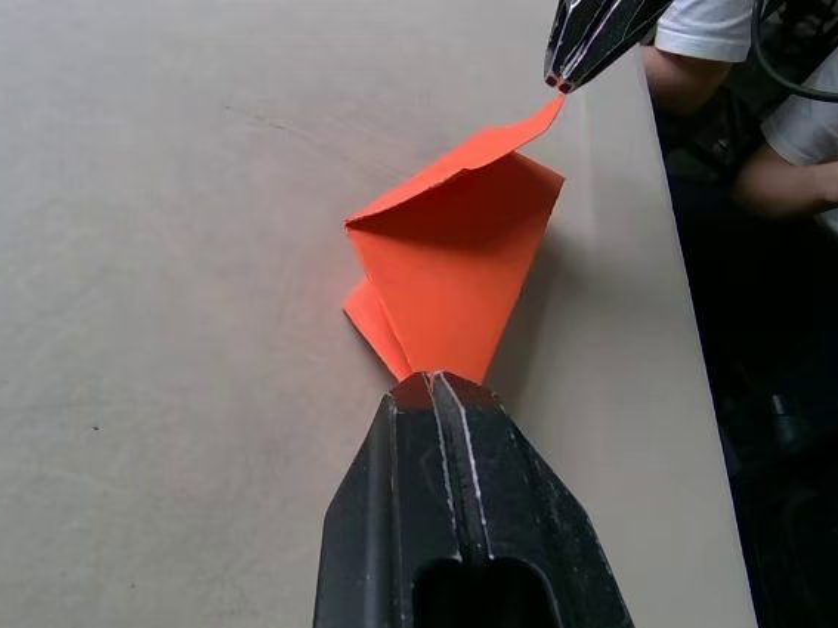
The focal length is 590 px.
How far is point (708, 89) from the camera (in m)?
0.86
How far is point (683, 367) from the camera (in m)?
0.21
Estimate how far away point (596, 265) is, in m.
0.23
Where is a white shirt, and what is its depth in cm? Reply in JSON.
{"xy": [812, 141], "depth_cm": 81.8}
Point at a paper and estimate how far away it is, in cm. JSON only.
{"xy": [448, 243], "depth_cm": 15.8}
